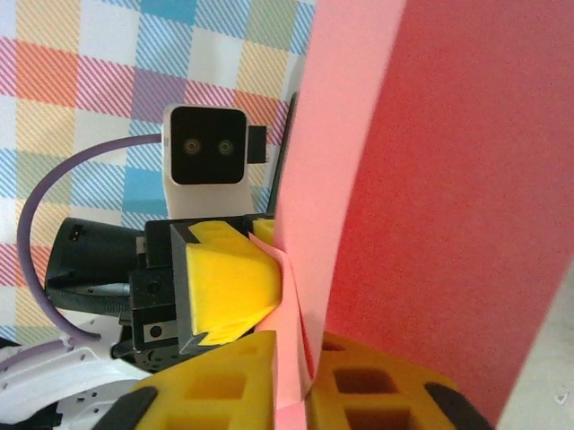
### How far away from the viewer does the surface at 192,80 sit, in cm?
I'd estimate 62.8 centimetres.

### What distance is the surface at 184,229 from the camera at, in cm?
Somewhere near 15.6 centimetres.

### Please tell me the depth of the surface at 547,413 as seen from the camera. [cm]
Roughly 22.3 centimetres from the viewpoint.

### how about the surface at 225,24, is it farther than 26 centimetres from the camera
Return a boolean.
True

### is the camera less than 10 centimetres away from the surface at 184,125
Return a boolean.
False

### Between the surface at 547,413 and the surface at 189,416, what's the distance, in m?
It's about 0.263 metres.

